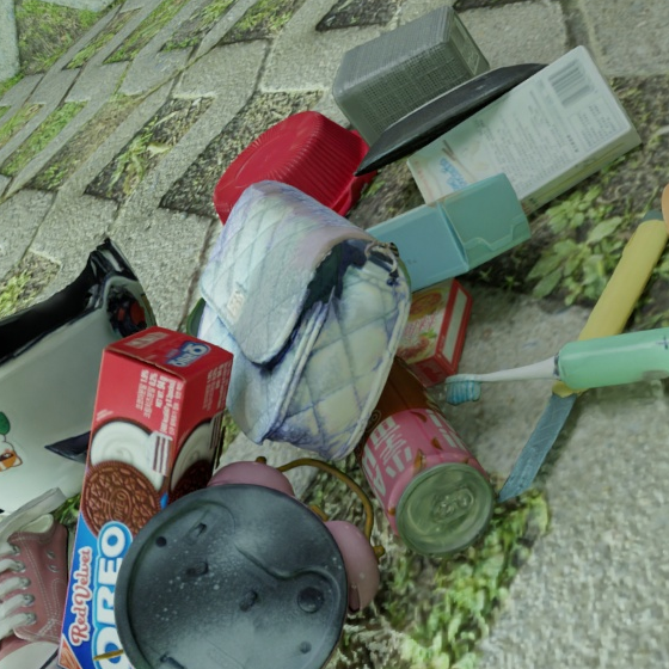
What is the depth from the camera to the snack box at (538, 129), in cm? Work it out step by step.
Opposite edges: (426, 202), (609, 84)
Real size across the view ≈ 15.7 cm
Apparent size = √((609 − 426)² + (202 − 84)²) = 218 px
Focal length ≈ 1100 px
Depth = focal length × real size / apparent size = 1100 × 15.7 / 218 = 79.2 cm
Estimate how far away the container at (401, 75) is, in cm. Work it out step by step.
Opposite edges: (340, 111), (468, 30)
Real size across the view ≈ 13.7 cm
Apparent size = √((468 − 340)² + (111 − 30)²) = 151 px
Depth = focal length × real size / apparent size = 1100 × 13.7 / 151 = 99.8 cm
